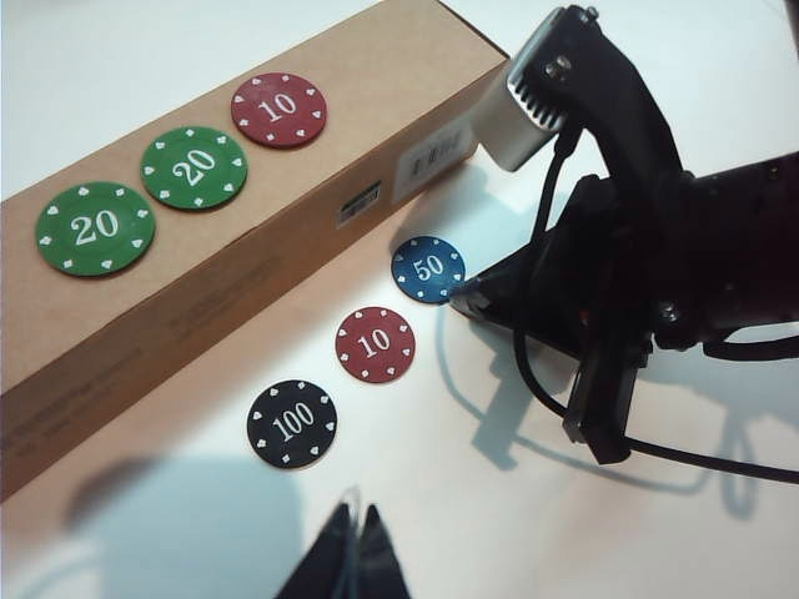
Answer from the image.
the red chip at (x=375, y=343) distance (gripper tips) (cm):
17.6
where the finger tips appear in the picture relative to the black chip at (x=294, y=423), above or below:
below
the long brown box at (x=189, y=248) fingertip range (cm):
14.2
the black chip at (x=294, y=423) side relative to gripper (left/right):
left
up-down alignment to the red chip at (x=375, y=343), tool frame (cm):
down 6.9
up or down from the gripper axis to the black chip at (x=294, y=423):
down
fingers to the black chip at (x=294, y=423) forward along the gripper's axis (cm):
12.6
